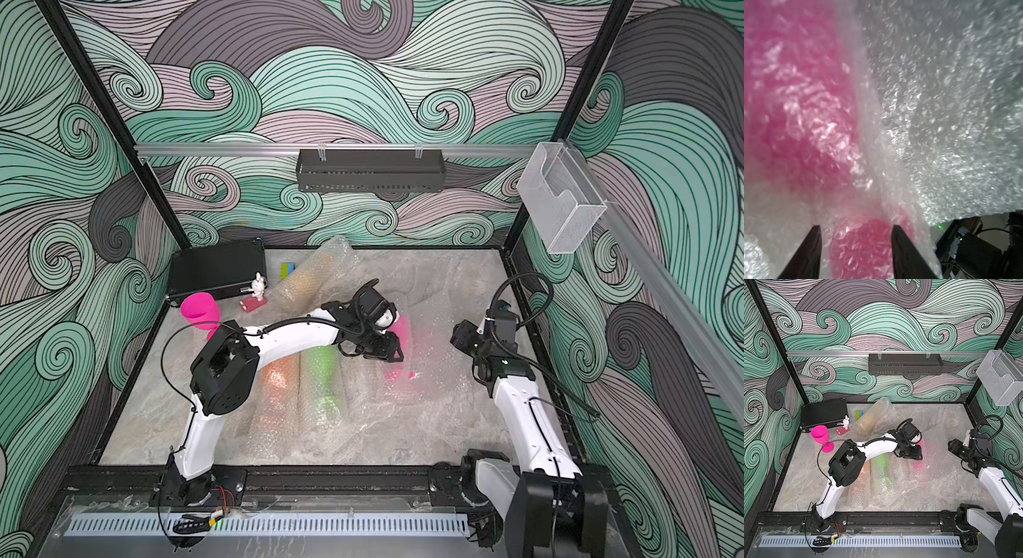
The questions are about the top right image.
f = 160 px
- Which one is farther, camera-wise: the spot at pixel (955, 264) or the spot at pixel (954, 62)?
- That would be the spot at pixel (955, 264).
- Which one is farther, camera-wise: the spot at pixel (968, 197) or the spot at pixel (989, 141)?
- That would be the spot at pixel (968, 197).
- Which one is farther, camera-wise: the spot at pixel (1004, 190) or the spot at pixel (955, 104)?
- That would be the spot at pixel (1004, 190).
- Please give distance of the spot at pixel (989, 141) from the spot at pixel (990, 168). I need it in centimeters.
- 3.0 cm or so.
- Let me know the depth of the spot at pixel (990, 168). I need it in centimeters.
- Estimated at 16.0 cm.
